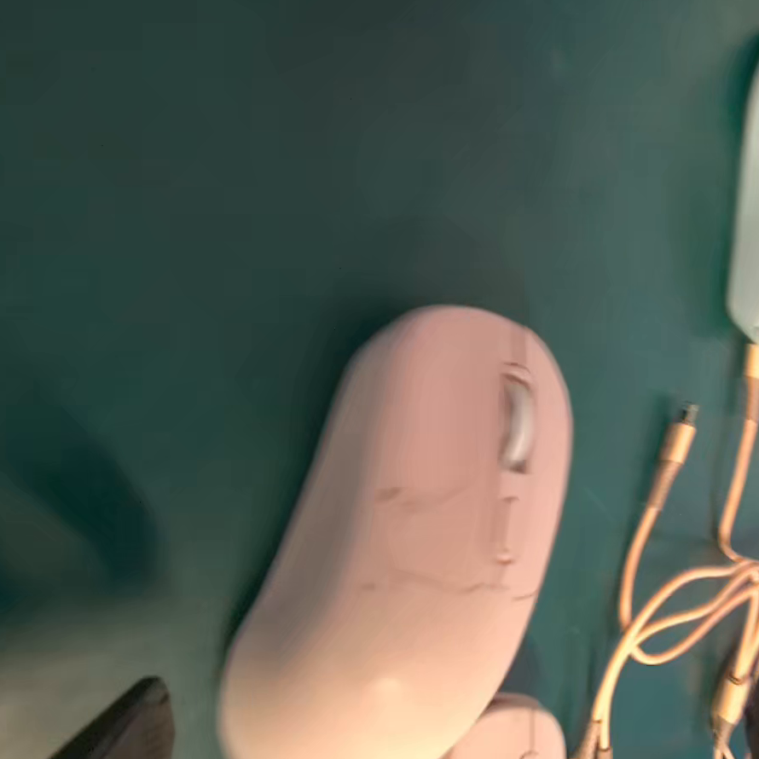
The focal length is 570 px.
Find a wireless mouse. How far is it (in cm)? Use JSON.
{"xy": [381, 630], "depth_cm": 10.1}
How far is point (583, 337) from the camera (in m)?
0.17
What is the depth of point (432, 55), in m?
0.12
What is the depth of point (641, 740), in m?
0.25
